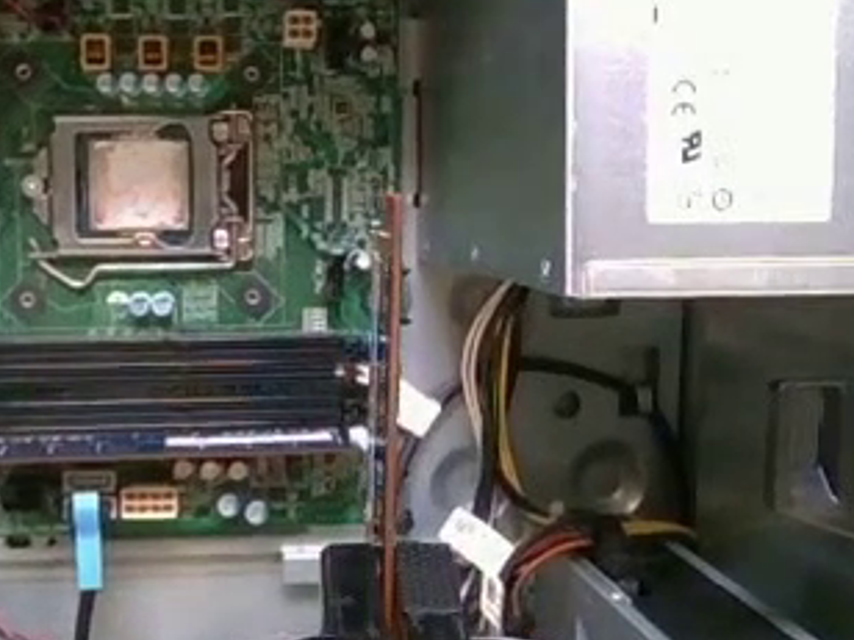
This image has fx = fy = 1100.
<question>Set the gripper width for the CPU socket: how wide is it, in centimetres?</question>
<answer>Approximately 4.7 cm</answer>
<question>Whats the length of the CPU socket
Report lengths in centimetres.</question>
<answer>Approximately 7.2 cm</answer>
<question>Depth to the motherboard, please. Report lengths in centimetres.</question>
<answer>Approximately 36.4 cm</answer>
